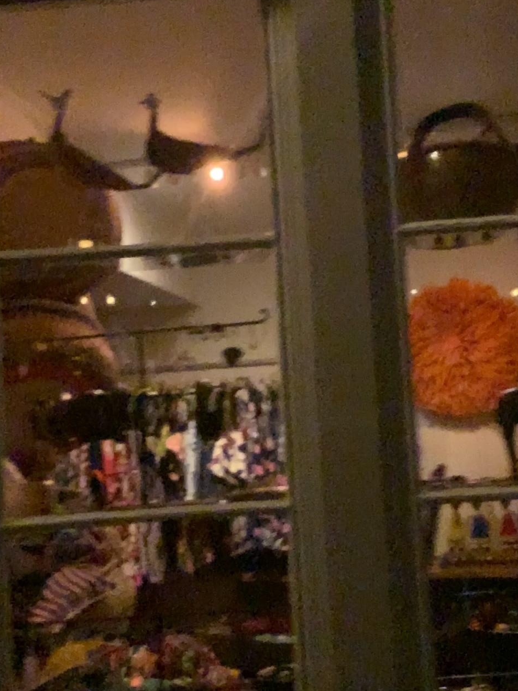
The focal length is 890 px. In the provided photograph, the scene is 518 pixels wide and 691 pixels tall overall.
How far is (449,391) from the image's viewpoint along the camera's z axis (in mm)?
4348

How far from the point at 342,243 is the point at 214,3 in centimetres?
109

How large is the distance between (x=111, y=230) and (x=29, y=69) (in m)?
0.50

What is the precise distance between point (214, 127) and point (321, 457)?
1.87 meters

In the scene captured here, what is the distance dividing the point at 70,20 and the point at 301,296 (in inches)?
46.8

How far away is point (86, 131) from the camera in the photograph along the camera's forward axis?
305 cm

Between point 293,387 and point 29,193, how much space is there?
115 cm

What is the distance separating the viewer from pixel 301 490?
59.0 inches

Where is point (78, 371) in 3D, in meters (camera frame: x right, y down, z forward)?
(-0.46, 0.07, 2.30)

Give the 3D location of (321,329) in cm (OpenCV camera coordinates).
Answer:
(11, -3, 151)

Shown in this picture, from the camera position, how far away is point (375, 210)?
1.53 meters

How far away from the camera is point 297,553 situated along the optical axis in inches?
58.8

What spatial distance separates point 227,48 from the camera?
8.39 feet

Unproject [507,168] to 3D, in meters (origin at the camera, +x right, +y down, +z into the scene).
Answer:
(0.45, -0.32, 1.61)

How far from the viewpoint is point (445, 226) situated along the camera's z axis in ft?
5.21

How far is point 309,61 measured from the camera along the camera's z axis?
5.12 ft

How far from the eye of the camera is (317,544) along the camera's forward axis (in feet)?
4.86
